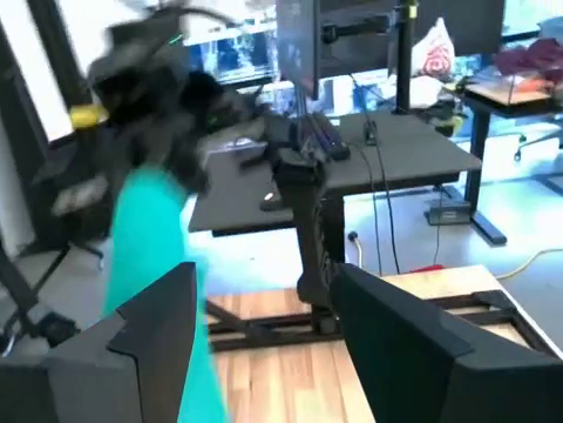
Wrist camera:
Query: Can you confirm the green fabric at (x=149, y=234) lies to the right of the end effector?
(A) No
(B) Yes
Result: (A) No
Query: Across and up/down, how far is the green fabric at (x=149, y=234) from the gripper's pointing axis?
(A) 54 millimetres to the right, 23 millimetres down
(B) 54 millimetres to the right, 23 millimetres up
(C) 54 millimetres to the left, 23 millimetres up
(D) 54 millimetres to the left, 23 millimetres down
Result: (D) 54 millimetres to the left, 23 millimetres down
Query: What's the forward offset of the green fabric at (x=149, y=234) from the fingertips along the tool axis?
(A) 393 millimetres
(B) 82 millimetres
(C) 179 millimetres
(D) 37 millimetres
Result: (B) 82 millimetres
